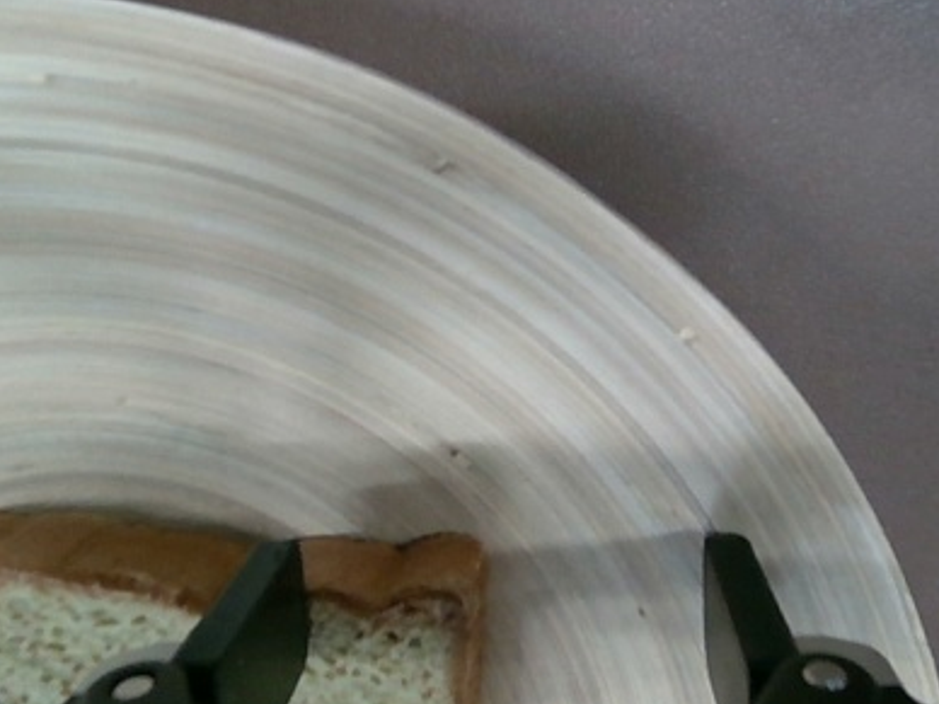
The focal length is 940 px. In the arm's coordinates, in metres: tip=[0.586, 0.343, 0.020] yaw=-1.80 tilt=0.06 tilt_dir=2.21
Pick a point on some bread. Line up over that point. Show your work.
Bread: at (386, 681)
Spot straight below the gripper: (500, 576)
Error right in the image ≈ -0.020 m
Error up in the image ≈ -0.016 m
Image right, in the arm's axes = (cos(yaw), sin(yaw)) = (cos(-1.80), sin(-1.80)) = (-0.227, -0.974)
Image up, in the arm's axes = (-sin(yaw), cos(yaw)) = (0.974, -0.227)
Move = error right · image right + error up · image up = -0.020 · (-0.227, -0.974) + (-0.016) · (0.974, -0.227) = (-0.011, 0.023) m
New position = tip + move = (0.586, 0.343) + (-0.011, 0.023) = (0.575, 0.366) m
Distance to move = √((-0.011)² + 0.023²) = 0.025 m
Lined up to begin with (within 0.02 m)? 0.025 ≥ 0.02, so no
